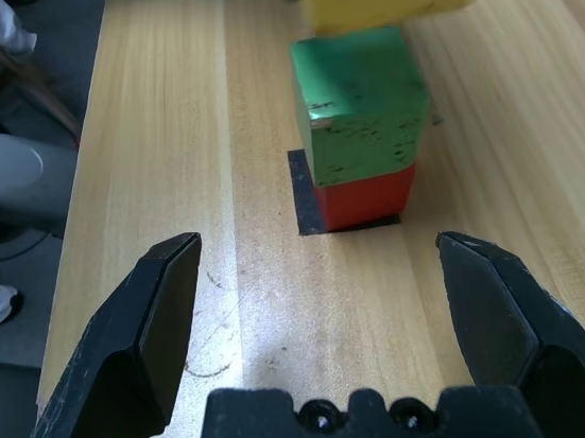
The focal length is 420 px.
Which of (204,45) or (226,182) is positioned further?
(204,45)

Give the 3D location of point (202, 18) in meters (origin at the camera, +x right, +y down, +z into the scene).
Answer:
(-0.067, -0.150, 0.311)

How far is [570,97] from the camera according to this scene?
236 mm

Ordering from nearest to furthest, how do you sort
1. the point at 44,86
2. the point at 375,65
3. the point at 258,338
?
the point at 375,65
the point at 258,338
the point at 44,86

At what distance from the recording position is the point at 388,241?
0.20 m

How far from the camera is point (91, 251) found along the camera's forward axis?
0.700ft

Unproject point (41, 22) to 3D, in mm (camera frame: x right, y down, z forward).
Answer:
(-1104, -867, 1798)

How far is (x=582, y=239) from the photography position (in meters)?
0.19

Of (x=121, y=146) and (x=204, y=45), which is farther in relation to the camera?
(x=204, y=45)

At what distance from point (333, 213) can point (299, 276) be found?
33 mm

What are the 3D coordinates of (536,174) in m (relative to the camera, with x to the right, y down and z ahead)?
(0.122, -0.022, 0.211)

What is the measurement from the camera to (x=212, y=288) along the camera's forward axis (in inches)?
7.73

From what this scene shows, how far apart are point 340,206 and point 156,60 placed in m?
0.19

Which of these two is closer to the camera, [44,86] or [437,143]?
[437,143]

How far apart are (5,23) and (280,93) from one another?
1.17 metres

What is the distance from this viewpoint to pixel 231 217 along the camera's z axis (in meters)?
0.22

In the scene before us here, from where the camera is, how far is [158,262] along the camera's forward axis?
0.329 feet

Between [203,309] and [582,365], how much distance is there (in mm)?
151

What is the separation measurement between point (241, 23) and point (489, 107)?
0.588 ft

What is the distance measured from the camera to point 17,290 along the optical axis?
110.1cm

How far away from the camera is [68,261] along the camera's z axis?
0.21m

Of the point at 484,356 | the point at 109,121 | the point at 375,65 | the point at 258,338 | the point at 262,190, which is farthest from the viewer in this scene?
the point at 109,121

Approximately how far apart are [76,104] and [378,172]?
161.5cm
